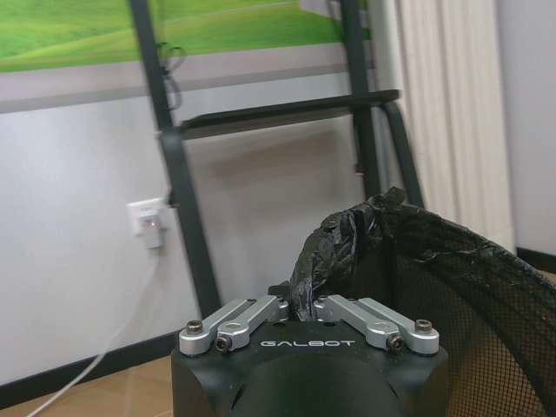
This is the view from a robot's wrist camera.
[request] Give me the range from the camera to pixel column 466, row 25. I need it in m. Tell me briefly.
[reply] Around 0.947 metres.
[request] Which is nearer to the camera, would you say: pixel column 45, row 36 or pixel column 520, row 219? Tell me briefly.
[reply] That's pixel column 45, row 36.
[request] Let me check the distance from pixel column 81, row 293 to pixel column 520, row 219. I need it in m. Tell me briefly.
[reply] Close to 1.315 metres.
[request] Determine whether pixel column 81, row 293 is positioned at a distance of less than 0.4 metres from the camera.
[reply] No
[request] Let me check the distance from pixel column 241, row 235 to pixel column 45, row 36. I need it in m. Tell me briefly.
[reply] ~0.665 metres
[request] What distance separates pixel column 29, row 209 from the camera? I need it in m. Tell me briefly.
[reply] Approximately 0.808 metres.
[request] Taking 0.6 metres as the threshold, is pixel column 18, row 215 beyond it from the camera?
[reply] Yes
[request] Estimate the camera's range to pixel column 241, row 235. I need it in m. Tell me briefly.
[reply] About 0.982 metres.
